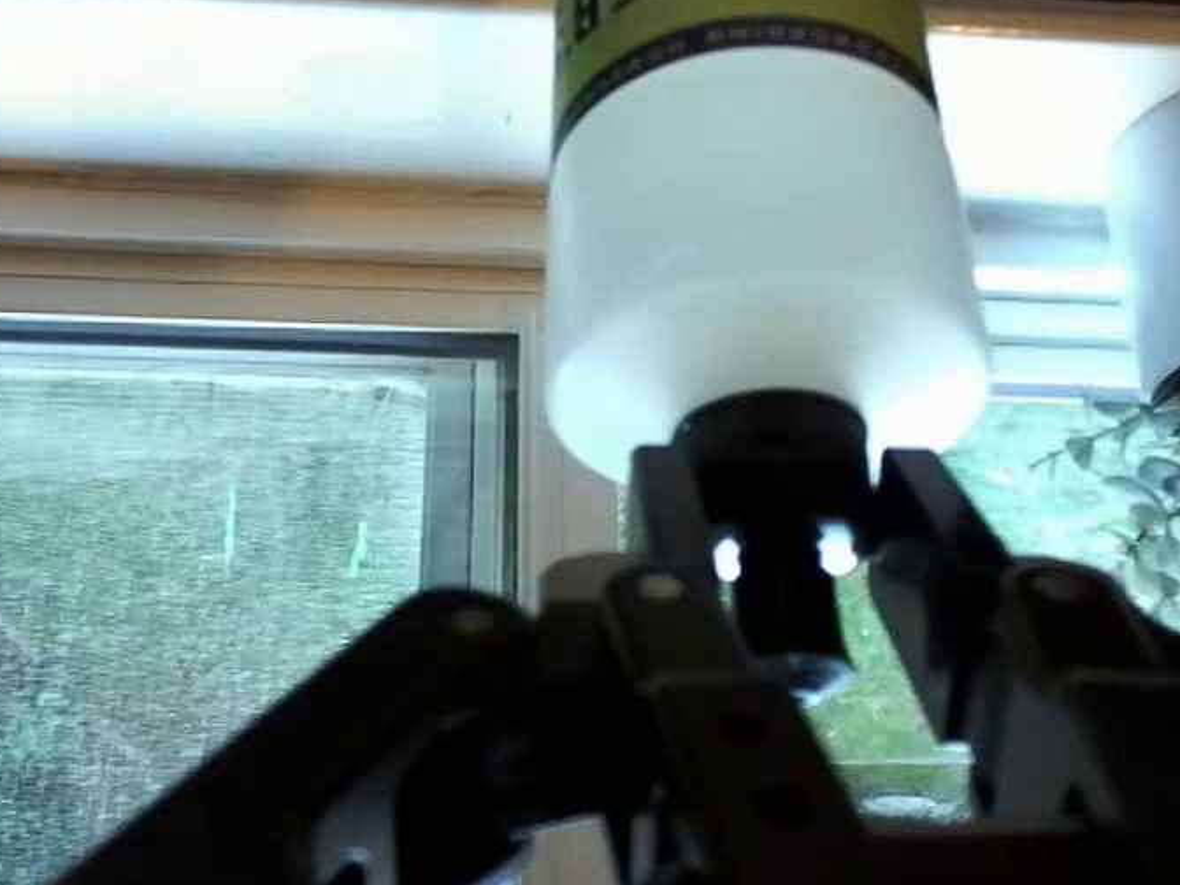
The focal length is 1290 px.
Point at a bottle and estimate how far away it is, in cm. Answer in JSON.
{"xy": [757, 262], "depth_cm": 16.3}
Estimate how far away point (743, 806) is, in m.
0.088
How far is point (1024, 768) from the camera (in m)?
0.121
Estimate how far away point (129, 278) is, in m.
0.458
